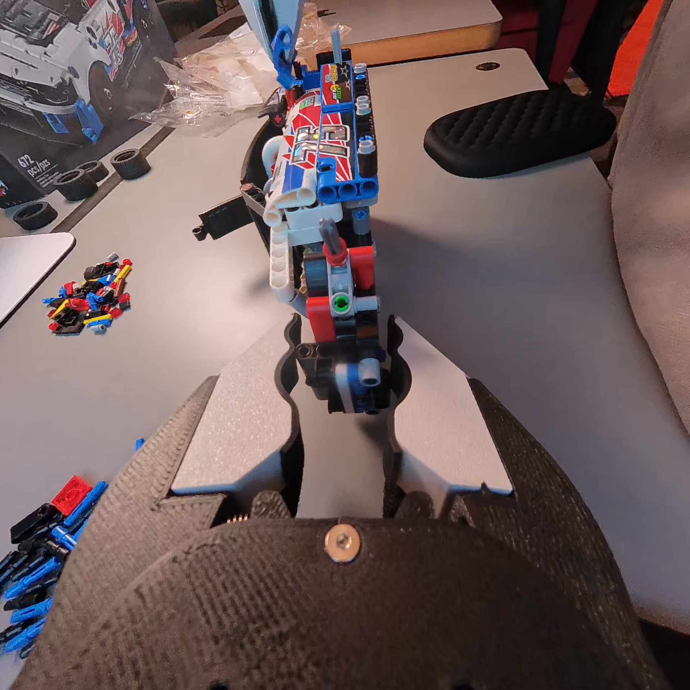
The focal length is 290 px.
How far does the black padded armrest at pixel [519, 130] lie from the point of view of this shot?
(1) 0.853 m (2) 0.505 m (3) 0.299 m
3
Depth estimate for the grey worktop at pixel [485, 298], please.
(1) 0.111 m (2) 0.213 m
2
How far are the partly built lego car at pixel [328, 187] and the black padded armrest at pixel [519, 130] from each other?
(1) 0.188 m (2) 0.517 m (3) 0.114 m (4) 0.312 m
4
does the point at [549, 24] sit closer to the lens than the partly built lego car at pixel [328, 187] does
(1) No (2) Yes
1
